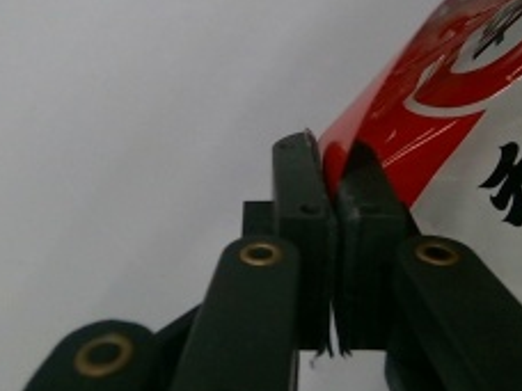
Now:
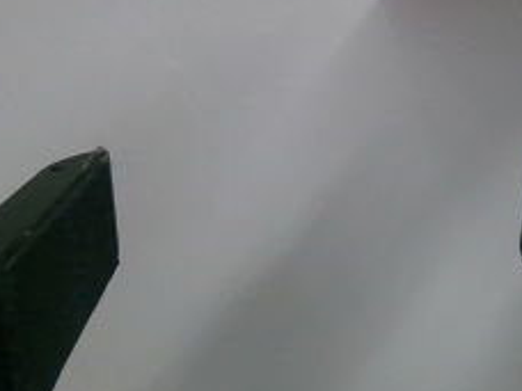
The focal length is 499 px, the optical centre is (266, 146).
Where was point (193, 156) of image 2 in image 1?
out of view
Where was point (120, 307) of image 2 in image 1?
out of view
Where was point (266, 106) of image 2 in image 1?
hidden
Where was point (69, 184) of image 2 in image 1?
on the gripper
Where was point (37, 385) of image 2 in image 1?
on the gripper
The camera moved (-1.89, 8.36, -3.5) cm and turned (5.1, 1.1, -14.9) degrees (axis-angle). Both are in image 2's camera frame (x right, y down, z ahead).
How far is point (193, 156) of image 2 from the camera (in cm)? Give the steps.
Same point in image 1: out of view, so can't triangulate
Estimated depth ≈ 18.6 cm
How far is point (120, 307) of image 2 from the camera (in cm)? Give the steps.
Same point in image 1: out of view, so can't triangulate
Estimated depth ≈ 15.7 cm
